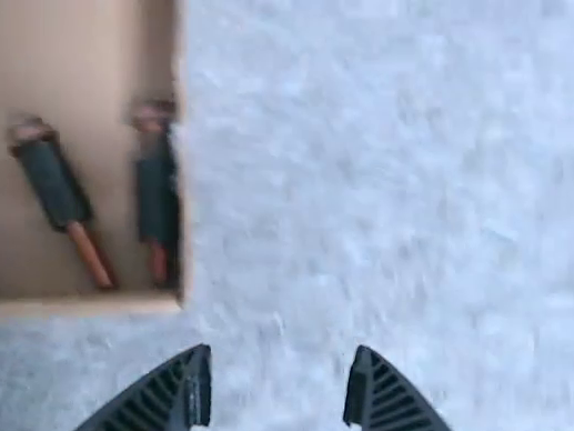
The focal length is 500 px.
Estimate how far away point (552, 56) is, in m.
0.221
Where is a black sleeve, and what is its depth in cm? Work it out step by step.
Pixel: (50, 179)
Edge pixels: (32, 141), (73, 220)
Size in pixels = √((73 − 32)² + (220 − 141)²) = 89 px
Real size ≈ 3.5 cm
Distance = focal length × real size / size in pixels = 500 × 3.5 / 89 = 19.7 cm
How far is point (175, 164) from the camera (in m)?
0.208
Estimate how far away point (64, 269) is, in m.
0.217
